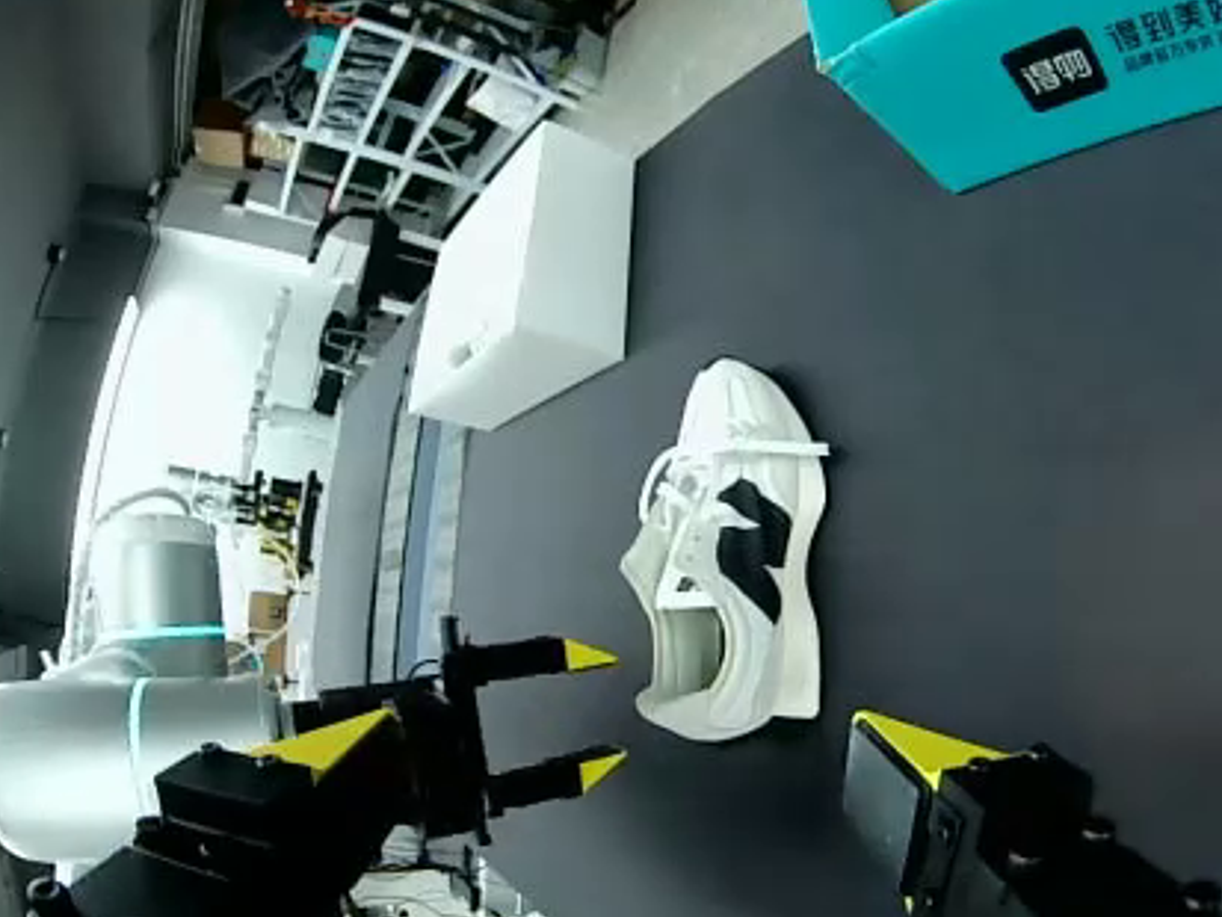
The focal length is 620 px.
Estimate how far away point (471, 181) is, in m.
3.859
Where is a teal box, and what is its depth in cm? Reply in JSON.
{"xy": [1019, 42], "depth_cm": 21.8}
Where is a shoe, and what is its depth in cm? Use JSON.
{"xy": [732, 507], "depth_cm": 42.1}
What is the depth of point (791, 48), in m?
0.531
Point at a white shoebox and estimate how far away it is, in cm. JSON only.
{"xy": [528, 303], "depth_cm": 61.9}
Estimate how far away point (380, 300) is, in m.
3.470
